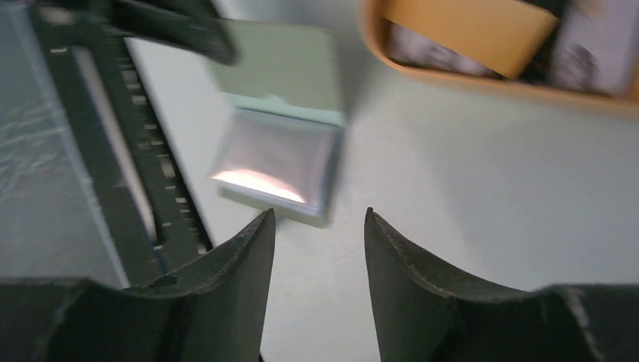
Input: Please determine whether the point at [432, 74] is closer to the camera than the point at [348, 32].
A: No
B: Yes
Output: B
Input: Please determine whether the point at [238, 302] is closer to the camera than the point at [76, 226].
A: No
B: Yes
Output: B
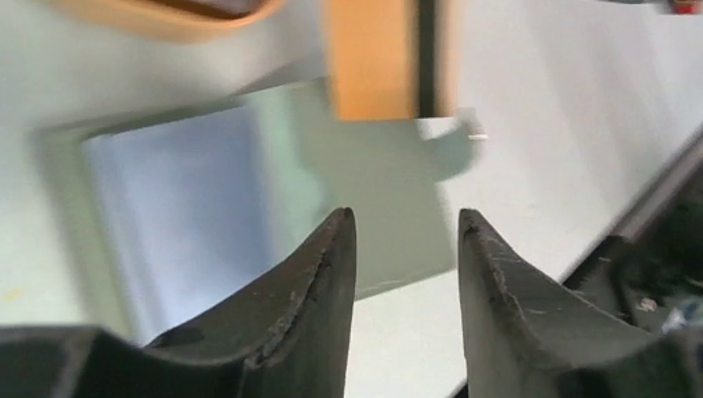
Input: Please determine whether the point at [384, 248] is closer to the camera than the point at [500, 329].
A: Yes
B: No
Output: B
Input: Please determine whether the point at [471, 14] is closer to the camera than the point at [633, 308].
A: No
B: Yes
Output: B
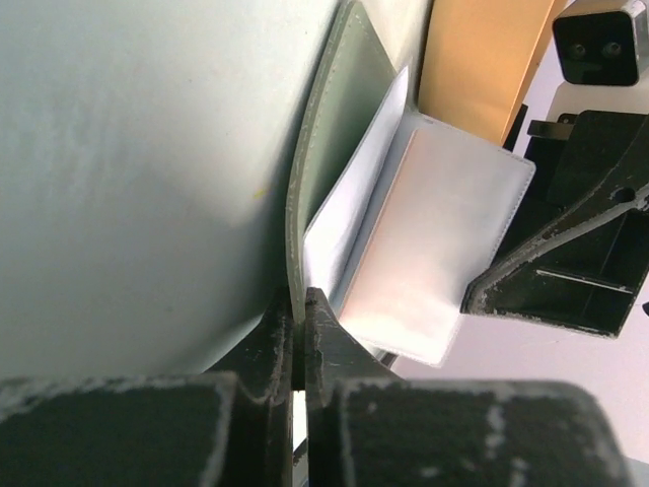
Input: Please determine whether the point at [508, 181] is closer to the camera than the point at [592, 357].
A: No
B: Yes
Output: B
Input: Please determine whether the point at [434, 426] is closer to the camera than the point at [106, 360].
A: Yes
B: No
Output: A
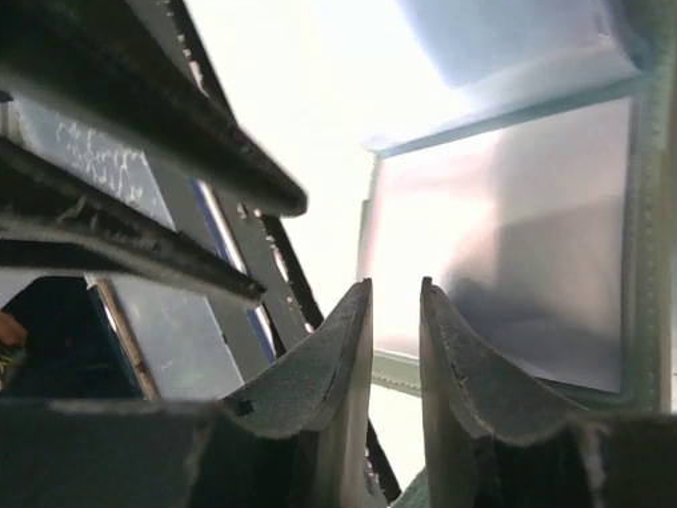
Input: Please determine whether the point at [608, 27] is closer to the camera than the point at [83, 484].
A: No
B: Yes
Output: A
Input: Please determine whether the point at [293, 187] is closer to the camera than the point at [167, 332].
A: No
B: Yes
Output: B
